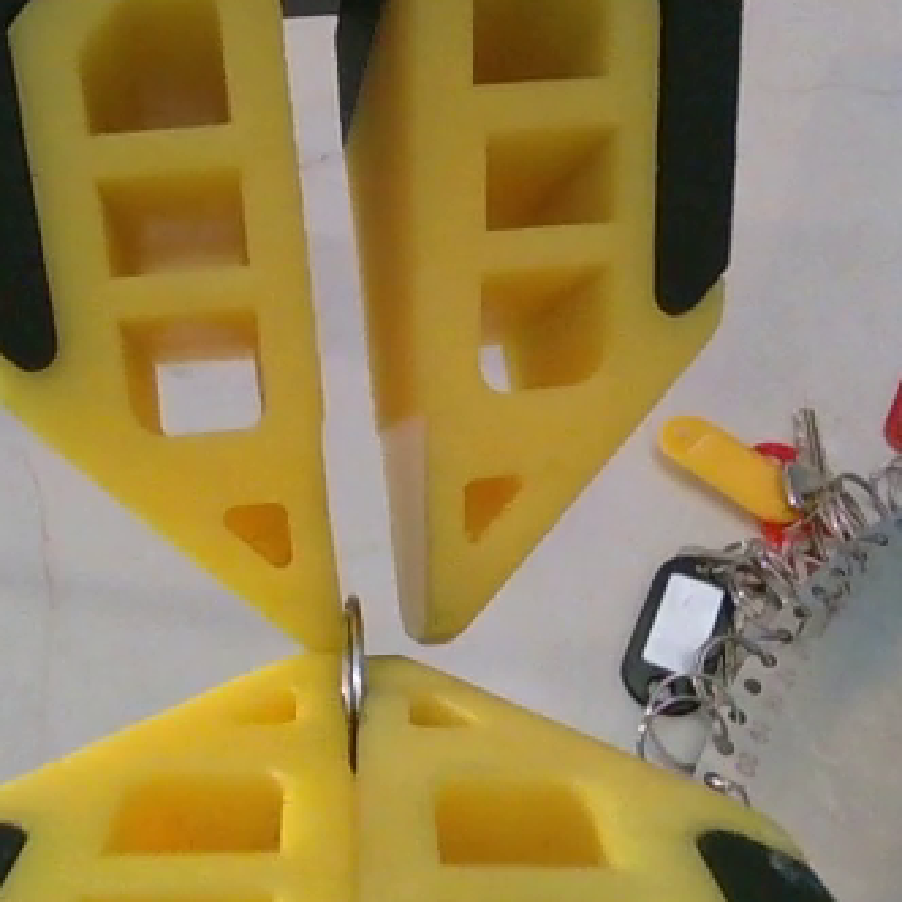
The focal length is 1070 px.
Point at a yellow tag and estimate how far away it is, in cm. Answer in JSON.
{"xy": [694, 444], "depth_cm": 32.4}
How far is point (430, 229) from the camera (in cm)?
8.5
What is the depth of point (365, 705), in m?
0.081
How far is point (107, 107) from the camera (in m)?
0.086
